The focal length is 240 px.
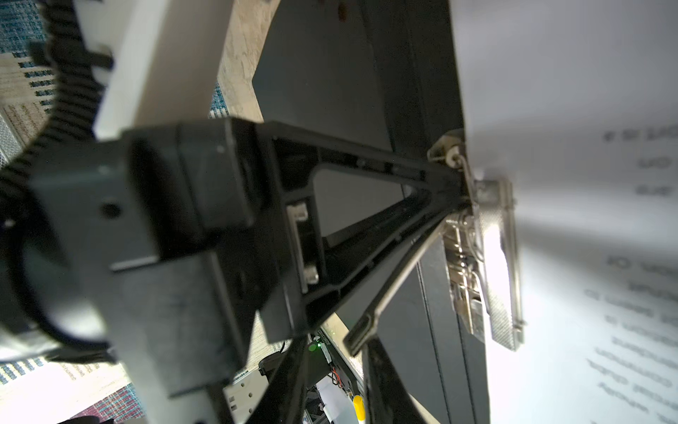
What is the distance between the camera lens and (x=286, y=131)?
0.218 feet

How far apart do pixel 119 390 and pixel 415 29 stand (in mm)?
891

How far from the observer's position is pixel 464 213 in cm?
10.5

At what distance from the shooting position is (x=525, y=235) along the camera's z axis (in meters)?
0.086

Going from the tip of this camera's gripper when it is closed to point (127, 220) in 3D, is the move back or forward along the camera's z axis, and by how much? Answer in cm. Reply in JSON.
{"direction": "back", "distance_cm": 5.2}

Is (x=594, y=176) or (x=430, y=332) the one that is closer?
(x=594, y=176)

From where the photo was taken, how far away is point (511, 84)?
0.073m

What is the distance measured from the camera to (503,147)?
0.081m

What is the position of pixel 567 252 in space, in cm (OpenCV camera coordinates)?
(7.5, 1.3, 7.7)

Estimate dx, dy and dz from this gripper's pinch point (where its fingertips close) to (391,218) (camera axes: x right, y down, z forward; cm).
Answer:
(2.5, -4.7, 0.7)

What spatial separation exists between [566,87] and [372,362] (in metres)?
0.091

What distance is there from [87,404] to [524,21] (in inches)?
36.97

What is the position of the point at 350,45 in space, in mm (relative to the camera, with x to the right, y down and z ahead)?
(8, -84, 131)

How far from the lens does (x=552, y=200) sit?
75 mm

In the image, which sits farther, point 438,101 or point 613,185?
point 438,101

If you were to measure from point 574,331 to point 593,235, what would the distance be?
3.7 cm

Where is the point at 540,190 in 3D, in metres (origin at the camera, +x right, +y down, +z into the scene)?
(0.066, -0.006, 0.077)

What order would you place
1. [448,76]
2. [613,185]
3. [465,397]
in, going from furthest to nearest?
1. [465,397]
2. [448,76]
3. [613,185]

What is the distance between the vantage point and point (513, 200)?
0.085 m

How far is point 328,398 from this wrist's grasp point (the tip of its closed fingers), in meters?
0.466

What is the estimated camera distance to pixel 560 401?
0.324 feet

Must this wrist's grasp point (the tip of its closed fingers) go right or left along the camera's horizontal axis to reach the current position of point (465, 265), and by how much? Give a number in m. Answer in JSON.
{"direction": "right", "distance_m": 0.064}

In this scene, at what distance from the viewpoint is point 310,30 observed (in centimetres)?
15.9

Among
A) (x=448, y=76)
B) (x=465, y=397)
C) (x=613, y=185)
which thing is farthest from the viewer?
(x=465, y=397)

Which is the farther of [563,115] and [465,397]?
[465,397]

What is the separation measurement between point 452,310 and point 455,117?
9.8 cm

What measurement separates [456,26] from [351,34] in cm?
6.5
